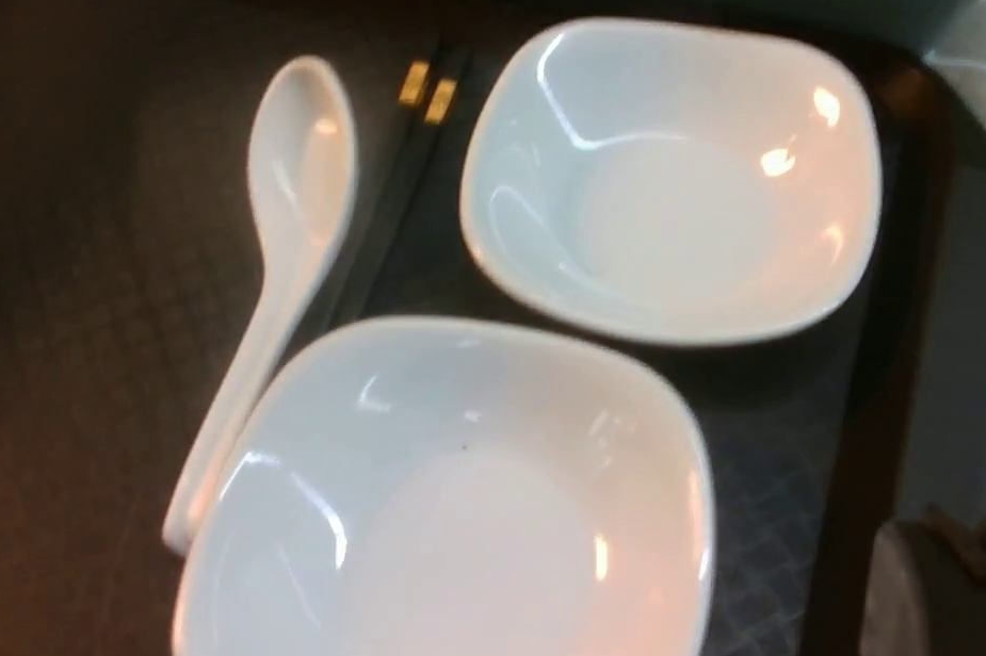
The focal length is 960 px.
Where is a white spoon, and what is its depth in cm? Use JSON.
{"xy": [288, 217], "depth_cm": 33.4}
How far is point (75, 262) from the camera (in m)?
0.329
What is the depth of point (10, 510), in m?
0.283
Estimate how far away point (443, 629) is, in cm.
26.1
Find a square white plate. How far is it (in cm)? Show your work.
Pixel: (448, 536)
Opposite edges: (211, 511), (712, 511)
Span in pixels = 712 − 211 = 501 px
True span ≈ 13.0 cm
Depth = focal length × true span / span in pixels = 960 × 13.0 / 501 = 24.9 cm
